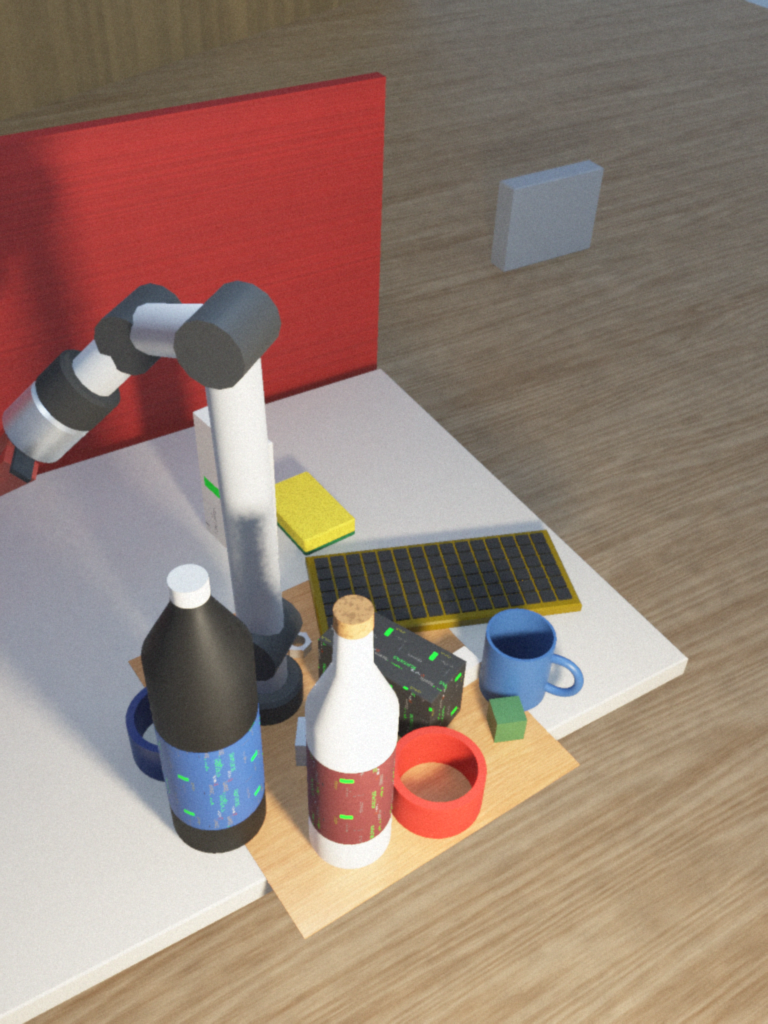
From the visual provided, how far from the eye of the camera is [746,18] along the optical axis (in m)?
5.28

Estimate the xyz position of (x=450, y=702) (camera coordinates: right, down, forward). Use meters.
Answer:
(0.066, 0.190, 1.005)

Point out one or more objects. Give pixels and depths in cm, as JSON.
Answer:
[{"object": "cube", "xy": [506, 719], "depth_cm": 100.3}, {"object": "bottle", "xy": [206, 716], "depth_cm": 78.6}]

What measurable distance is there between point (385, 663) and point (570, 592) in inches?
11.06

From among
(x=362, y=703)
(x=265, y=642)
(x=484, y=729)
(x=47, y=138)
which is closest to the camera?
(x=362, y=703)

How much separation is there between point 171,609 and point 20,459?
0.28 metres

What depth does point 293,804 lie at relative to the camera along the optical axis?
959 mm

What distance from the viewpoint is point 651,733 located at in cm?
182.5

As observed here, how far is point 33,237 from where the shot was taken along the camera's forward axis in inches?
45.54

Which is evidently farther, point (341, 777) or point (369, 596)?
point (369, 596)

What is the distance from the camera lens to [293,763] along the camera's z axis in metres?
0.99

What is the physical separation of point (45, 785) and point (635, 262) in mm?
2705

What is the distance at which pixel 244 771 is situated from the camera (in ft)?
2.81

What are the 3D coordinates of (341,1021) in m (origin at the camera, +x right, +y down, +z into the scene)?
(-0.060, 0.725, 1.433)

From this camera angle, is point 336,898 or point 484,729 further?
point 484,729

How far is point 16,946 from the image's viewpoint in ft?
2.79

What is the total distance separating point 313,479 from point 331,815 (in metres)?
0.52

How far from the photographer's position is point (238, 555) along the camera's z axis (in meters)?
0.89
